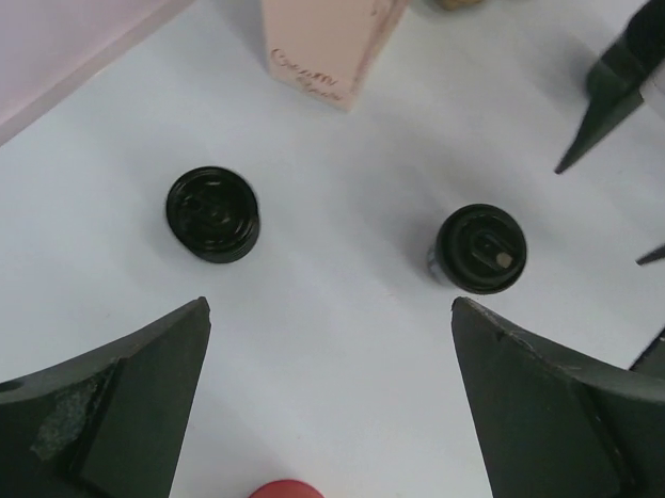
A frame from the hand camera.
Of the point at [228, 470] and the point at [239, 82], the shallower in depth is the point at [228, 470].
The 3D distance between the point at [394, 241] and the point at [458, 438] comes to 0.234 meters.
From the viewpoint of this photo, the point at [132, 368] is 0.091 meters away.
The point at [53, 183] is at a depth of 0.485 meters.
